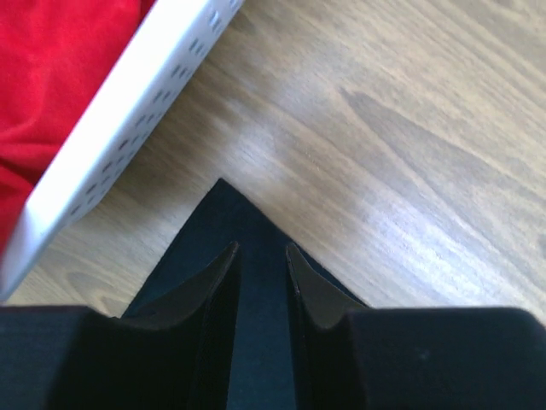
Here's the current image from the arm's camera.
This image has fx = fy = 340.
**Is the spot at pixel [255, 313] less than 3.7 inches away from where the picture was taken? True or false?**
false

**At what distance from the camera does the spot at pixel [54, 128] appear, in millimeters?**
89 millimeters

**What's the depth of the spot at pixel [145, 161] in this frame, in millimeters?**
172 millimeters

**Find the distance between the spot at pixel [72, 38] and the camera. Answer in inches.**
4.1 inches

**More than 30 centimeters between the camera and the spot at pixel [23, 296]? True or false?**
false

